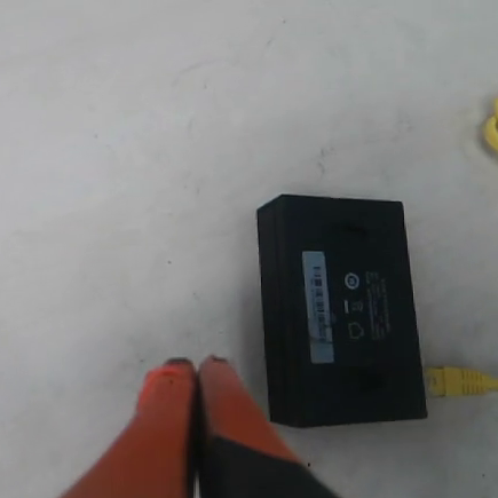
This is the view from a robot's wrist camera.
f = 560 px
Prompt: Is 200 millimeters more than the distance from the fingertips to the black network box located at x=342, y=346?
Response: yes

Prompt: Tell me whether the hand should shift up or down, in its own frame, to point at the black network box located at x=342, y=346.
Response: down

